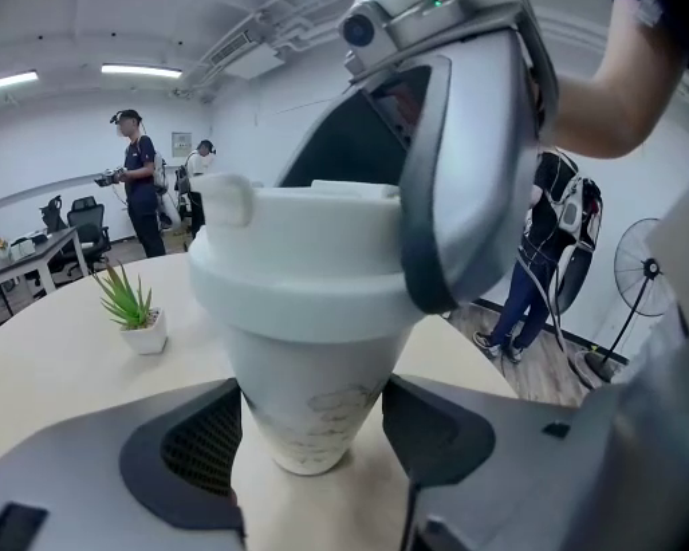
Compute the depth of the spot at column 303, row 398 in camera coordinates.
Answer:
Around 5.5 centimeters
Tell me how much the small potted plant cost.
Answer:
The photo can't show what the plant cost, so I can't tell.
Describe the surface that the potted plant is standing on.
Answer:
It is standing on a pale tabletop with a curved edge.
From this vantage point, how far off is the surface at column 290, row 110?
Answer:
Around 234.3 centimeters
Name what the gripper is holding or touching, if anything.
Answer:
A white cup with a lid.
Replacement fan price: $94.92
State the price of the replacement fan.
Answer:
$94.92
